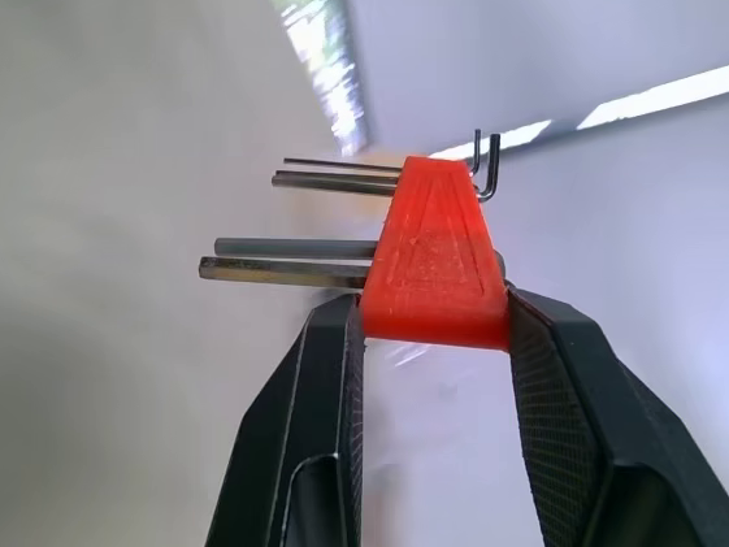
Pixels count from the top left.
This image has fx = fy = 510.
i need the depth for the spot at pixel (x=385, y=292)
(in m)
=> It's about 0.098 m away.
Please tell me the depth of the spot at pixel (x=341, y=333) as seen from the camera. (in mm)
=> The camera is 79 mm from the spot at pixel (x=341, y=333).
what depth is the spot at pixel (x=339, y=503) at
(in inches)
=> The camera is 2.5 in from the spot at pixel (x=339, y=503).
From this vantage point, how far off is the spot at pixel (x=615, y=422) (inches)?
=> The depth is 2.5 in.
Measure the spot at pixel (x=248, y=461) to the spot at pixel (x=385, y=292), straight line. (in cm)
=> ~4.5 cm
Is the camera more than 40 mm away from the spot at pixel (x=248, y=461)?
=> yes
